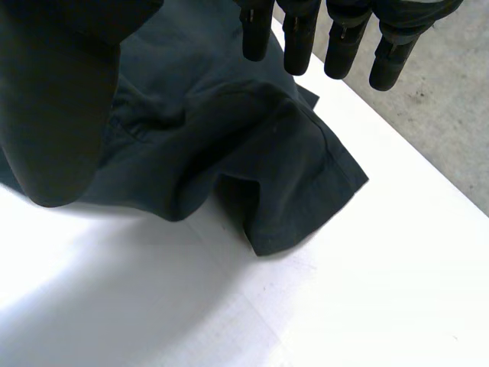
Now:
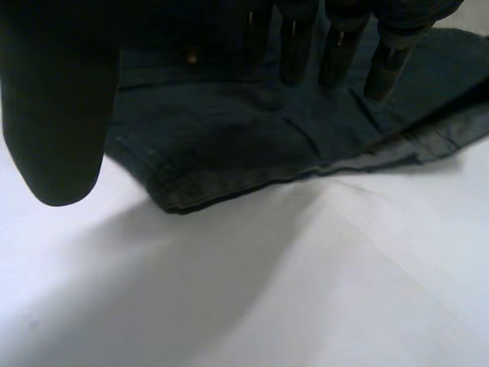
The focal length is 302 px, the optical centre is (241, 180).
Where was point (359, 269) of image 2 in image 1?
[239, 349]
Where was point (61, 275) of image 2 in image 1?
out of view
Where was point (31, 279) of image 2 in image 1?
out of view
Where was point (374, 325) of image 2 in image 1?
out of view
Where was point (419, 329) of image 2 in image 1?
out of view
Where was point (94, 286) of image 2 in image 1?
out of view
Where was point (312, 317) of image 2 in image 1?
out of view
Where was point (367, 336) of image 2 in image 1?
out of view
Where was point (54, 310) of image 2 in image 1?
out of view
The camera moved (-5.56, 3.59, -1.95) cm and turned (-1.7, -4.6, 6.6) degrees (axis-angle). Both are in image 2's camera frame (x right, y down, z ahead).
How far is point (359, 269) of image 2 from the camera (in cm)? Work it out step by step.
Same point in image 1: (239, 349)
Lens distortion: small
Corrected for the turn = (239, 349) rotated by (1.7, 4.6, -6.6) degrees = (282, 336)
Parallax in x = 282 - 359 = -77 px
Pixels from centre = 282 - 241 = 41 px
Depth = (focal length * move right - pixels from centre * move ahead) / parallax = (302 * (-5.56) - 41 * (-1.95)) / (-77) = (-1679.12 - (-79.95)) / (-77) = -1599.17 / (-77) = 20.8 cm
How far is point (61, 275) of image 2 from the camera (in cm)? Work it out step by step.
Same point in image 1: out of view, so can't triangulate
Estimated depth ~ 15.4 cm
